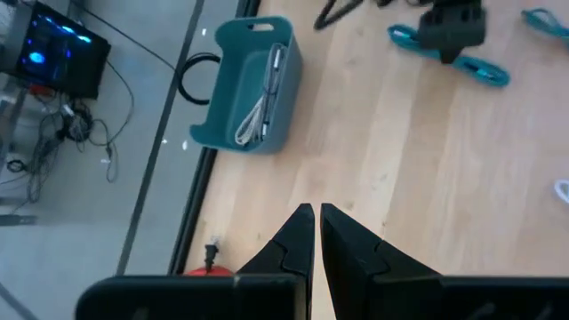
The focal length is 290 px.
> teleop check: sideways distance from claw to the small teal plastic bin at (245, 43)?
Left: 8.1cm.
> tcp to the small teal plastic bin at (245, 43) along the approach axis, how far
42.7cm.
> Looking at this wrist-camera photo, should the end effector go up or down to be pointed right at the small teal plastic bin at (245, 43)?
Up.
